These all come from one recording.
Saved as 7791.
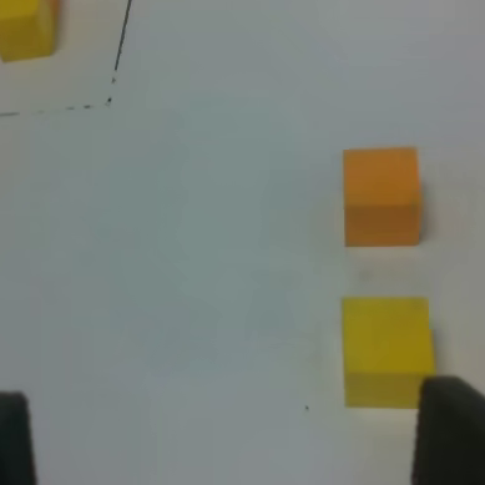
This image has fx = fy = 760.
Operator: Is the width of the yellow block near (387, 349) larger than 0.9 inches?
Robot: yes
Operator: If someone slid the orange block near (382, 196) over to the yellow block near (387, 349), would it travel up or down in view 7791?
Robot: down
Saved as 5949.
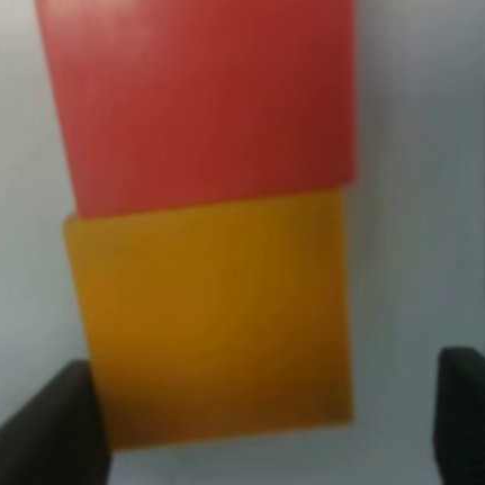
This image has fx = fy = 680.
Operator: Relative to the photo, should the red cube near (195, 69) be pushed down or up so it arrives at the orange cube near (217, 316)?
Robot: down
